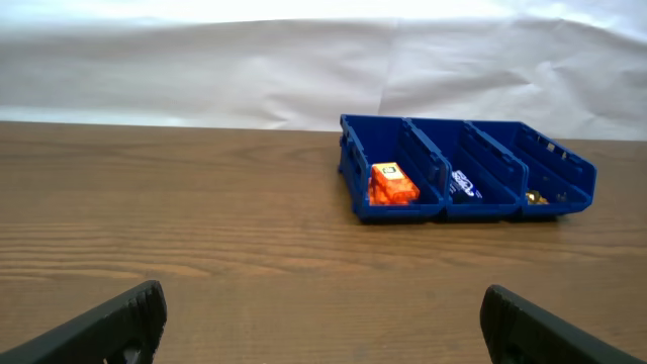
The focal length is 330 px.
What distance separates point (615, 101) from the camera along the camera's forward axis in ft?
2.172

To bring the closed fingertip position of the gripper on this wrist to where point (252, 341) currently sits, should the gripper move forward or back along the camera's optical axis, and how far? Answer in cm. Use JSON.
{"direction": "forward", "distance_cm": 16.6}

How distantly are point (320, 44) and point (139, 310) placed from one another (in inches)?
20.42

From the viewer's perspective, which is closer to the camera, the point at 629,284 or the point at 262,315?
the point at 262,315

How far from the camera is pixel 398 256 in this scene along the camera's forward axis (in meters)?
0.358

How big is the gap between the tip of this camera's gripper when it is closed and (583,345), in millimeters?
62

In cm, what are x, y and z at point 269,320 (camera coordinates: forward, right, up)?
(28.0, -4.0, -11.7)

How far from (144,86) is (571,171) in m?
0.647

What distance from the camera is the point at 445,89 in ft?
1.966

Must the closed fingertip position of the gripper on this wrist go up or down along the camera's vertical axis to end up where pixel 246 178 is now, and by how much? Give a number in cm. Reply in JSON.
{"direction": "up", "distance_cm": 4.2}

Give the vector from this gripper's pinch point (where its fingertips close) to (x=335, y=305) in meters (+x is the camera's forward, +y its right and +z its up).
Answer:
(0.201, 0.017, -0.076)

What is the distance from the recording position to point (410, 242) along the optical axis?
37.9cm

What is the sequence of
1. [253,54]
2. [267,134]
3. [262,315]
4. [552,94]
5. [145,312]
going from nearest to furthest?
[145,312], [262,315], [253,54], [267,134], [552,94]

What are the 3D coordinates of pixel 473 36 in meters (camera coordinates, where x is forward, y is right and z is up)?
(0.552, 0.267, 0.248)

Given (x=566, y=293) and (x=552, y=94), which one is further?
(x=552, y=94)

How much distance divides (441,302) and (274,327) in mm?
157

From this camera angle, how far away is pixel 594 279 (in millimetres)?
349

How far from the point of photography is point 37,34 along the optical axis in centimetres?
48.9

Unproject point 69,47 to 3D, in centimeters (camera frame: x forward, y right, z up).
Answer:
(50.1, -38.1, 21.0)

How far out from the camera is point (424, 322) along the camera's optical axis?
0.290 metres

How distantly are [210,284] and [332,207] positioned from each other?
0.180m

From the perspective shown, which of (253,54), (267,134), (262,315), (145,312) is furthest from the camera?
(267,134)

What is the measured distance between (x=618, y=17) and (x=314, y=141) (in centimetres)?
56.9

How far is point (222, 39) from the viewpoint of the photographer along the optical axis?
0.517 metres

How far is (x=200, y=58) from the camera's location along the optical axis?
0.528 meters

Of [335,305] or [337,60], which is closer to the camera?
[335,305]

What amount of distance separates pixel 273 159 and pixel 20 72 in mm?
422
